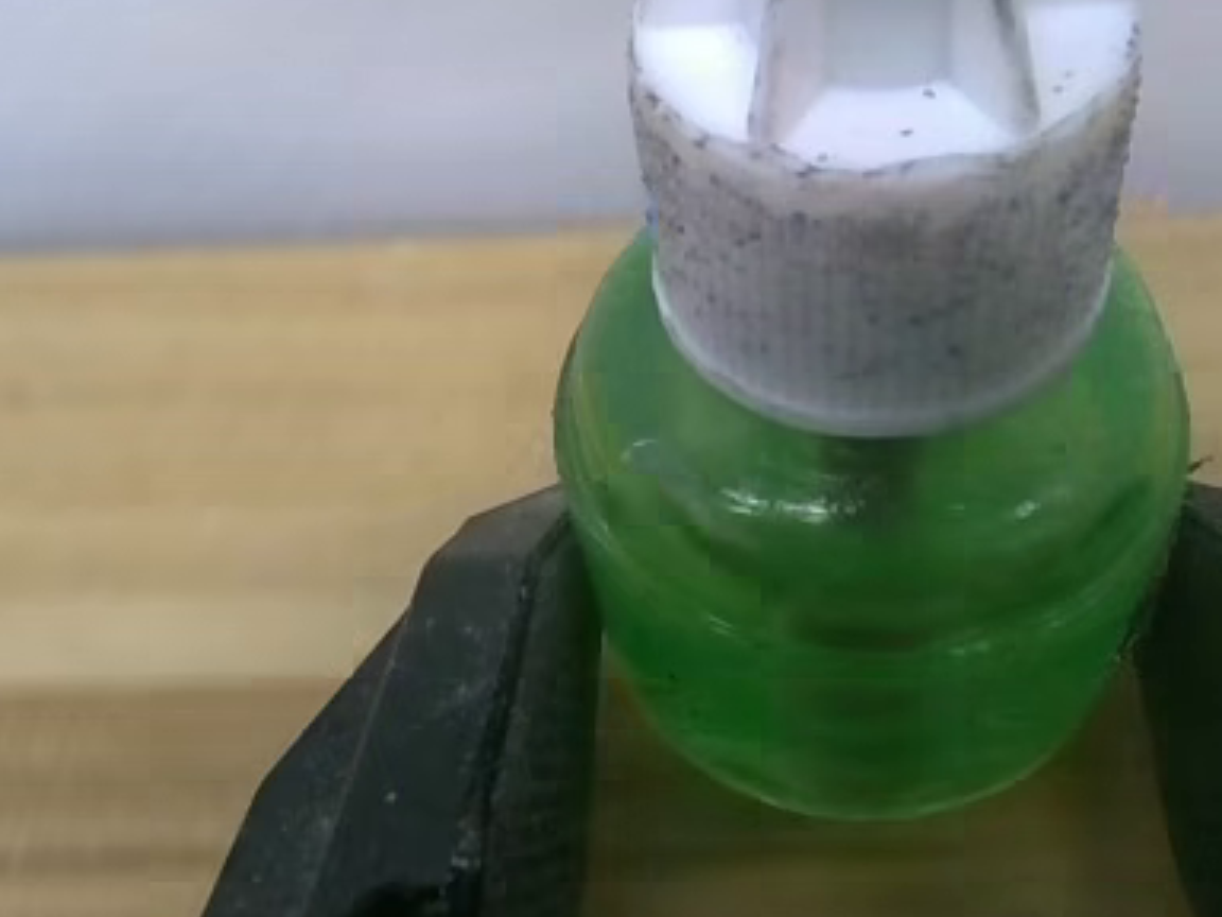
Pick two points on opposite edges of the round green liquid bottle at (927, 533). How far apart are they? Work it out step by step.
Actual span ≈ 3.7 cm
Edge pixels: (572, 517), (1167, 545)
Span in pixels = √((1167 − 572)² + (545 − 517)²) = 596 px
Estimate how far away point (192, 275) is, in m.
0.15
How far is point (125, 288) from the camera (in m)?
0.14
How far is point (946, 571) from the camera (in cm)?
6.8
